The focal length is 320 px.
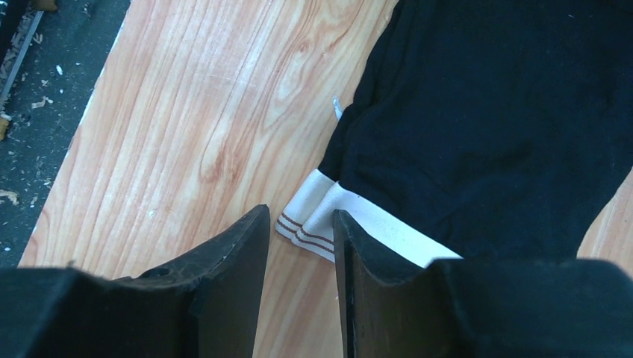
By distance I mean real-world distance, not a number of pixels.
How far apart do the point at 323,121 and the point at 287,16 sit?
5.2cm

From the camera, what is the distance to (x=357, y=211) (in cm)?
15.9

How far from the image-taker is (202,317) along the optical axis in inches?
2.50

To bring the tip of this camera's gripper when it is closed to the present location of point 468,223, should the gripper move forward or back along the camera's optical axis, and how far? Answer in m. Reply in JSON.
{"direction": "forward", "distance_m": 0.023}

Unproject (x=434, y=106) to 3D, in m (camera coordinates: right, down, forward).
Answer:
(0.064, -0.037, 0.167)

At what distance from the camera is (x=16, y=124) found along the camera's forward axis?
5.67 inches

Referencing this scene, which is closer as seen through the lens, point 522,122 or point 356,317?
point 356,317

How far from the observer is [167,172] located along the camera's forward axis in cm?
14.2

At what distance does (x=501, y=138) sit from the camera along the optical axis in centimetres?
17.5

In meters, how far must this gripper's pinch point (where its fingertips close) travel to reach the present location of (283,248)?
0.020

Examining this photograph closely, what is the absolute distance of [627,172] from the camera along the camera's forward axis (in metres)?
0.196

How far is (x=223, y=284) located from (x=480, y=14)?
0.603ft

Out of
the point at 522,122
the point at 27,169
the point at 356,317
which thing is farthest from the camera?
the point at 522,122

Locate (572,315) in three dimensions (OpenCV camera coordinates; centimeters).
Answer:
(2.5, 1.3, 3.1)

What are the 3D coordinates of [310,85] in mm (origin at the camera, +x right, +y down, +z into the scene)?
(-1, -44, 155)

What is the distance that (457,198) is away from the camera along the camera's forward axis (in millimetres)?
169

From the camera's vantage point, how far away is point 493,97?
0.569ft

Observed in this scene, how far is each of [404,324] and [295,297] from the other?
119 millimetres

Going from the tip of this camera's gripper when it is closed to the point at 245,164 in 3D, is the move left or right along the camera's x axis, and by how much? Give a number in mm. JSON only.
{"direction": "left", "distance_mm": 26}

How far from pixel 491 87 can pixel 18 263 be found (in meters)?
0.251

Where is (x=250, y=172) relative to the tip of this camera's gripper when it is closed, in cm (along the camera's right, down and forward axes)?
(-2.4, -2.0, 0.1)

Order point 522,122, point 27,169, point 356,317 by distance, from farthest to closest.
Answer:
point 522,122 > point 27,169 > point 356,317

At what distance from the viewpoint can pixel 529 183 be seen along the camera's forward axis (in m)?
0.178

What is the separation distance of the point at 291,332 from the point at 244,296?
2.81 inches

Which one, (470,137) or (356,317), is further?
(470,137)

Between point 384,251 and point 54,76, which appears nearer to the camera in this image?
point 384,251

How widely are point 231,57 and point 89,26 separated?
6.9 centimetres
